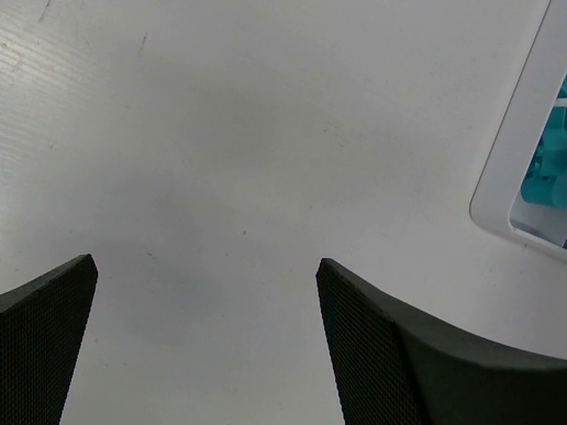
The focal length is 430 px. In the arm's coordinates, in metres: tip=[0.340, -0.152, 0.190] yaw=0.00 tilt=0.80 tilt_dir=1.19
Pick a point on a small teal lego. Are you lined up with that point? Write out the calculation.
Small teal lego: at (548, 182)
Spot straight below the gripper: (129, 201)
Offset right in the image ~ 0.402 m
Offset up in the image ~ 0.010 m
Image right, in the arm's axes = (cos(yaw), sin(yaw)) = (cos(0.00), sin(0.00)) = (1.000, 0.000)
Image up, in the arm's axes = (-sin(yaw), cos(yaw)) = (0.000, 1.000)
Move = offset right * image right + offset up * image up = 0.402 * (1.000, 0.000) + 0.010 * (0.000, 1.000) = (0.402, 0.010) m
Target = tip + move = (0.340, -0.152) + (0.402, 0.010) = (0.742, -0.142) m
Distance to move = sqrt(0.402**2 + 0.010**2) = 0.402 m
Lined up (within 0.02 m)? 0.402 >= 0.02, so no
